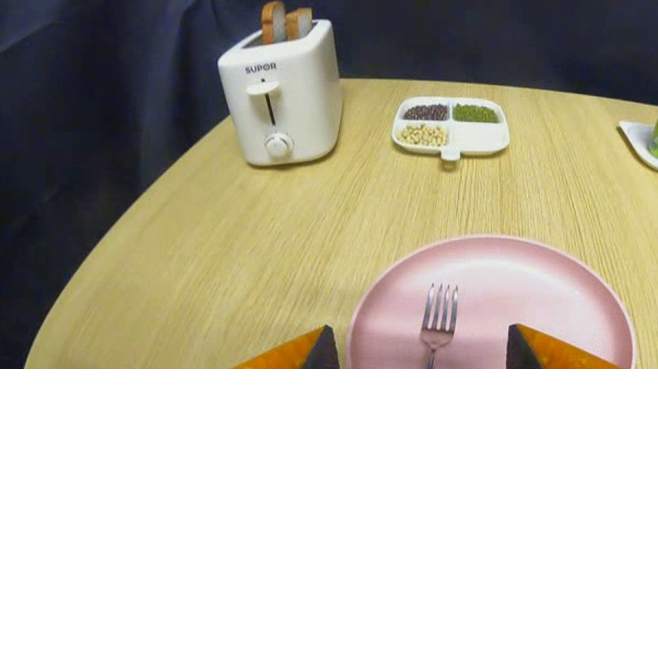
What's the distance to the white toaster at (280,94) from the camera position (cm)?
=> Around 38.7 centimeters
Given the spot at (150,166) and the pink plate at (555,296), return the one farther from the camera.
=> The spot at (150,166)
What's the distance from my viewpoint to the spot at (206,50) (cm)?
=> Around 86.1 centimeters
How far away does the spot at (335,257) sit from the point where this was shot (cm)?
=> Around 32.0 centimeters
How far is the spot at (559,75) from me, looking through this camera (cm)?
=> Around 60.3 centimeters
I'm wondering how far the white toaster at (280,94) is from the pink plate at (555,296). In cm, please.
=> Around 35.4 centimeters
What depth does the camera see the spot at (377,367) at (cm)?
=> Around 21.3 centimeters
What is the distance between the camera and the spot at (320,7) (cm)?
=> Around 73.9 centimeters
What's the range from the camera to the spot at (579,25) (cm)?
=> Around 51.2 centimeters
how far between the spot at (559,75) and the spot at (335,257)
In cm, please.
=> Around 64.2 centimeters
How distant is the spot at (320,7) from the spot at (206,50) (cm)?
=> Around 33.5 centimeters
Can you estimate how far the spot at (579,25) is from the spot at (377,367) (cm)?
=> Around 74.4 centimeters
